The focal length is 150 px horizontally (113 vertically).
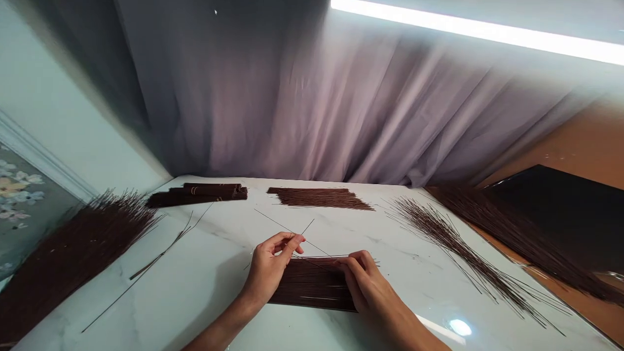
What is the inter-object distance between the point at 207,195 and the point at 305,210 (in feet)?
1.08

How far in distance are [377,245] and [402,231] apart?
0.308ft

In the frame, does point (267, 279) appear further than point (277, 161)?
No

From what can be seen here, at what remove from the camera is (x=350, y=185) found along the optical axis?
25.33 inches

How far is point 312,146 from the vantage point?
0.53 metres

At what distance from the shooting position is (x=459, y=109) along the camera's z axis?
0.44m

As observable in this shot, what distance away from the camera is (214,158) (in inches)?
21.18

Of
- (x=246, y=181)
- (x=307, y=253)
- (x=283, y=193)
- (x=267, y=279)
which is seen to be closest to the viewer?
(x=267, y=279)

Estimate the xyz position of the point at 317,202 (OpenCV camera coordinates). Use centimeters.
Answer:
(1.5, 12.1, 52.7)

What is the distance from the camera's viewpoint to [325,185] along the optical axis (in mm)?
624

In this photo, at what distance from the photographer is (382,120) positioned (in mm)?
510

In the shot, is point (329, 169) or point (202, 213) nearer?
point (202, 213)

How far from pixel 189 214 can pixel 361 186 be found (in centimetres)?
60.9

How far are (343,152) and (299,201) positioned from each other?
276 millimetres

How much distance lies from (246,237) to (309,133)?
16.82 inches

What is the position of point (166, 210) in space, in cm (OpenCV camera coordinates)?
(-44.2, 14.5, 41.9)

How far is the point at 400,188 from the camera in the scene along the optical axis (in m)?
0.66

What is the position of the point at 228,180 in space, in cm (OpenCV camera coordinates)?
(-35.1, 3.0, 61.1)

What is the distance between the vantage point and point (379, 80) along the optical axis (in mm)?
397

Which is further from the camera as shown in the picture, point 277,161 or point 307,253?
point 277,161

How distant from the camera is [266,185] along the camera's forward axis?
0.60 meters

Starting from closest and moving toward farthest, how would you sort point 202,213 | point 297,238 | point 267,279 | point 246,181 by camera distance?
point 267,279
point 297,238
point 202,213
point 246,181

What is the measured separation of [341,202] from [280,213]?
21.1cm
